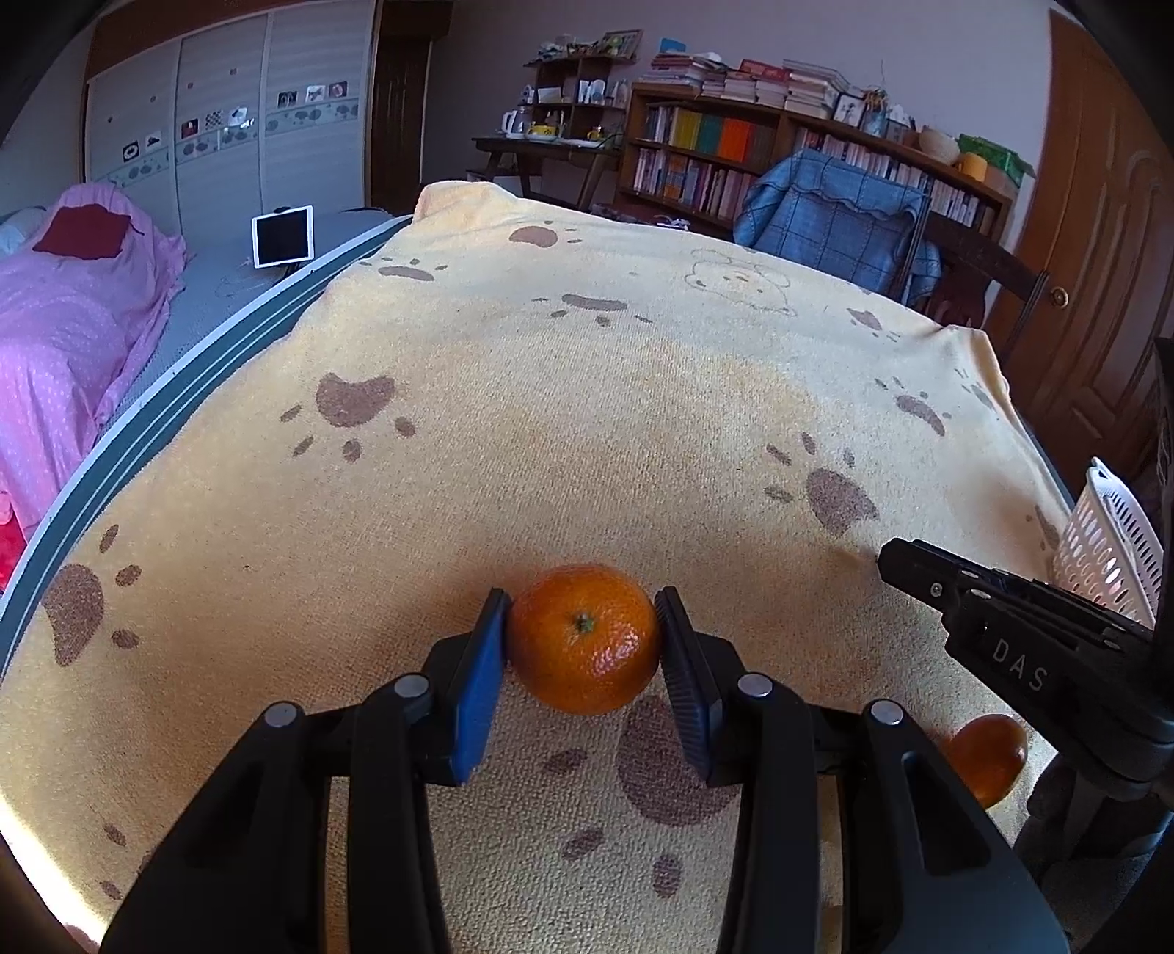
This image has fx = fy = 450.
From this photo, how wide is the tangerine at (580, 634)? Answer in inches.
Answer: 1.5
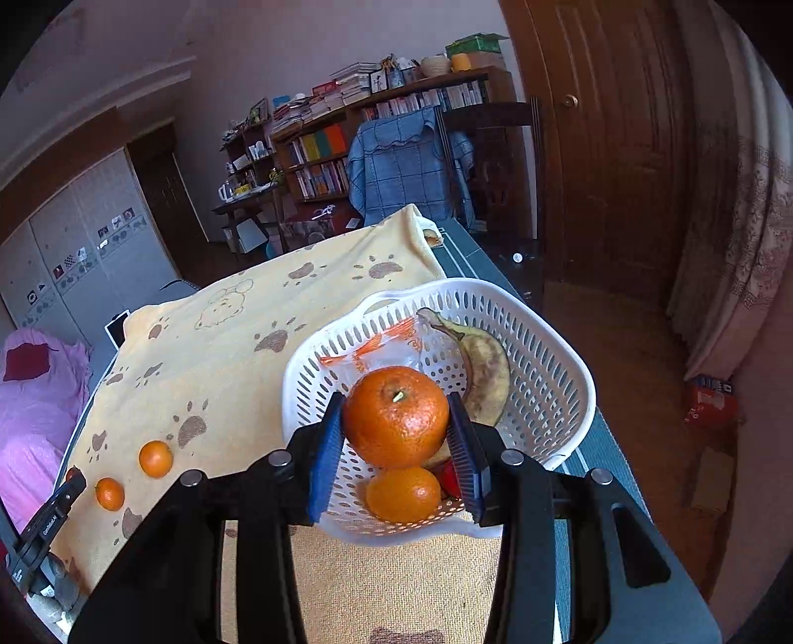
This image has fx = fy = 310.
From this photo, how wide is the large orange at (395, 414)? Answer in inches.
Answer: 1.5
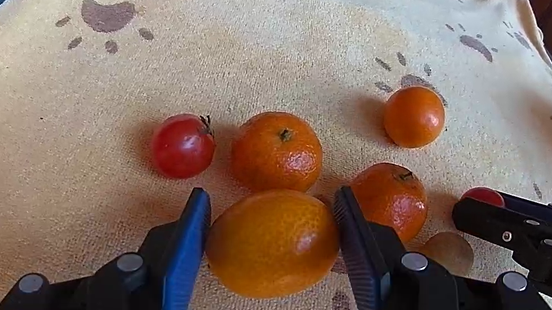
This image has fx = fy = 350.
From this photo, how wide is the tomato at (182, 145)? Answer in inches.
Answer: 1.1
